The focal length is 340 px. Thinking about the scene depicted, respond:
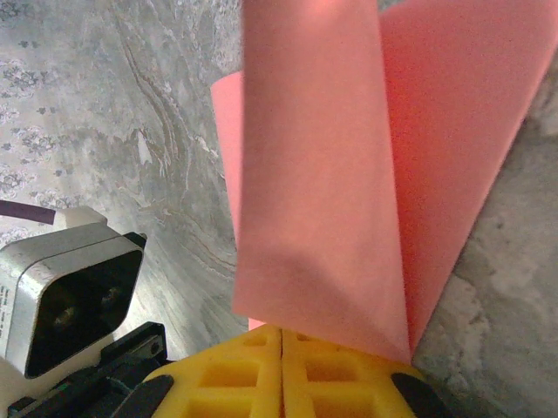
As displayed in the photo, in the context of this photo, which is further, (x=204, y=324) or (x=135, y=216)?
(x=135, y=216)

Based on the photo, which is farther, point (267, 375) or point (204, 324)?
point (204, 324)

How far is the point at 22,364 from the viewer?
112 mm

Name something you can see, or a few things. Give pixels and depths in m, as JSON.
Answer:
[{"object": "paper", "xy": [331, 174], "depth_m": 0.063}]

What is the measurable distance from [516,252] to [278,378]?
0.045 meters

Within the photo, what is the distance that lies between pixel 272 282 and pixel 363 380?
2.7 cm

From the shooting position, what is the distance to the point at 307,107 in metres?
0.062

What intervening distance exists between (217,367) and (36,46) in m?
0.692

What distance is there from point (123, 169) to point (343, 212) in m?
0.206

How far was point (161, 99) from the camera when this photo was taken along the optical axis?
141 millimetres

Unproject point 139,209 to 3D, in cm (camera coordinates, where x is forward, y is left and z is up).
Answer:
(21.9, 9.0, 0.0)

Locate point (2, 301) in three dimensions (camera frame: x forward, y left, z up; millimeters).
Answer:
(111, 91, -30)

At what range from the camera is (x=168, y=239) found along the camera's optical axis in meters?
0.181

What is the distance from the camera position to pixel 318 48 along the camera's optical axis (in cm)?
5.8

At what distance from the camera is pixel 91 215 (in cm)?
14.3

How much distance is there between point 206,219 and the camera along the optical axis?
133 millimetres

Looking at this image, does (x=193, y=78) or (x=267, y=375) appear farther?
(x=193, y=78)

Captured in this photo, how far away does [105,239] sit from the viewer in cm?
12.8
